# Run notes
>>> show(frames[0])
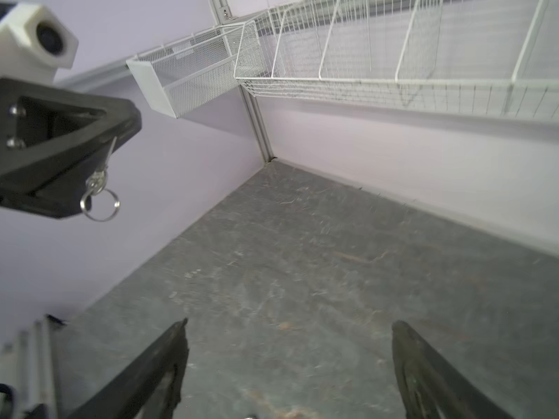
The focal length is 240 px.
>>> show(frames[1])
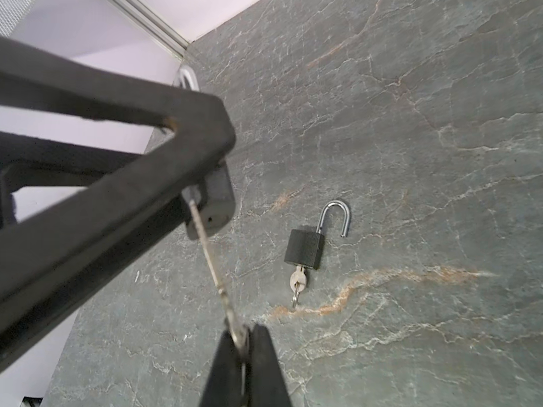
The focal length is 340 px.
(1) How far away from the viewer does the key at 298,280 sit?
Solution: about 0.30 metres
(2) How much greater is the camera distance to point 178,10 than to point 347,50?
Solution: about 0.32 metres
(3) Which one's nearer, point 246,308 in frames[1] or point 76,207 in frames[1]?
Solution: point 76,207 in frames[1]
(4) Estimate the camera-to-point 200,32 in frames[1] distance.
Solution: about 0.73 metres
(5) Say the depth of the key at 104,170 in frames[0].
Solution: about 0.16 metres
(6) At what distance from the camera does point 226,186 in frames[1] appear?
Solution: about 0.09 metres
